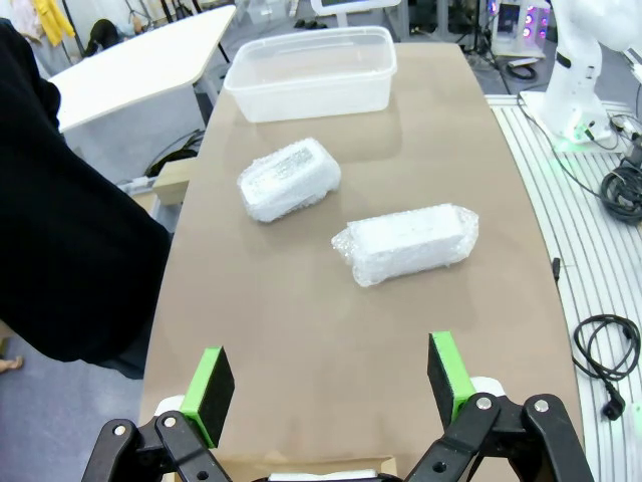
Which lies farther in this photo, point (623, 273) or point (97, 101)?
point (97, 101)

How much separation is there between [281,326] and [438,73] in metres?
0.637

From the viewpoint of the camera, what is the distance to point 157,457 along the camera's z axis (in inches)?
3.48

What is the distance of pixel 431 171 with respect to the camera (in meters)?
0.582

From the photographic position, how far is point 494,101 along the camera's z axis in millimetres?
851

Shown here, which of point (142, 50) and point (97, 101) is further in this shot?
point (142, 50)

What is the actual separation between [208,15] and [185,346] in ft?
4.259

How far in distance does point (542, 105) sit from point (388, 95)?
0.459 metres

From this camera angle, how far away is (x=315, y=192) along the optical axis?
55.6cm

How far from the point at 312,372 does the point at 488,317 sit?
24.0 cm

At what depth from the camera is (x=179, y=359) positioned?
0.475 metres

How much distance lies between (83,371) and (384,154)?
1.741 meters

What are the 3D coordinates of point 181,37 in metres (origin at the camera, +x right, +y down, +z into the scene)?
(-0.519, -0.759, 1.103)

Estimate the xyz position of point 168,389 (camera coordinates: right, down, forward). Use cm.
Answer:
(-21.9, 19.9, 45.3)

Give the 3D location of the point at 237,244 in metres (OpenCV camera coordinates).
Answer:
(-0.136, -0.004, 0.563)

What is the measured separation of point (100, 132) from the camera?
2485mm

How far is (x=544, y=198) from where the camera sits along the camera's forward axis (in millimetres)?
676

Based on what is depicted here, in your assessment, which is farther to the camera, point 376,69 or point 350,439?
point 376,69

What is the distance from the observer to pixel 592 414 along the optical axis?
44.3 centimetres

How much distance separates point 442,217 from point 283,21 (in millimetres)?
3323

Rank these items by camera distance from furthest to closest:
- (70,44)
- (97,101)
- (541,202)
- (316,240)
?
1. (70,44)
2. (97,101)
3. (541,202)
4. (316,240)

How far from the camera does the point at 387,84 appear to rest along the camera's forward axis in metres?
0.615

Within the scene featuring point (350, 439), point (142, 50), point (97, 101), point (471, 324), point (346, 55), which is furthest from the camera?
point (142, 50)
